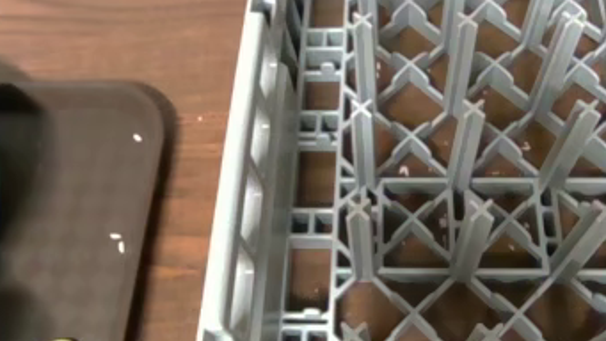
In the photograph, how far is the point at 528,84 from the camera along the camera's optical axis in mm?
360

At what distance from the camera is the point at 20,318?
0.34m

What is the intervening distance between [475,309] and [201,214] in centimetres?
17.1

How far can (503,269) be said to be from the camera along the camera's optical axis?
11.76 inches

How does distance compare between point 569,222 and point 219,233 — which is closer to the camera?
point 219,233

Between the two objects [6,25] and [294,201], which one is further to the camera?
[6,25]

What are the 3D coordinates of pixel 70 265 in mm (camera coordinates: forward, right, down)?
(351, -135, 56)

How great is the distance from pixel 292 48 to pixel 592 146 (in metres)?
0.19

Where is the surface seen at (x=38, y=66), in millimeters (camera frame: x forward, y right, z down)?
(432, -185, -73)

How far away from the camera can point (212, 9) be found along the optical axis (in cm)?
43.8

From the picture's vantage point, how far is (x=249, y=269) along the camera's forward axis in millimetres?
263

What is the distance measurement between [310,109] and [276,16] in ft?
0.23

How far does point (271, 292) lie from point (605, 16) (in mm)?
285

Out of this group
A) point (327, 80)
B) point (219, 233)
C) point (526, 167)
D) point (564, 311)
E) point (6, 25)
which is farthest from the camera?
point (6, 25)

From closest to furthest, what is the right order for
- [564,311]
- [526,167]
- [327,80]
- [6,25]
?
[564,311]
[526,167]
[327,80]
[6,25]

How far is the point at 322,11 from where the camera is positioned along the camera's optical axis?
409 millimetres

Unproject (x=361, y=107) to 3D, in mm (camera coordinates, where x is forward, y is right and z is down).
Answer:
(339, 35, -37)

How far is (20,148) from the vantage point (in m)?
0.40

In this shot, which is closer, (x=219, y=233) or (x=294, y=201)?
(x=219, y=233)

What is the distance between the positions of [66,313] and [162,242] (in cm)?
6.5

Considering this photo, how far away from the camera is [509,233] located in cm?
30.7

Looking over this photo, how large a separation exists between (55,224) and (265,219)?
0.15 metres

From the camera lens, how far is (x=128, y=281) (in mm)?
339
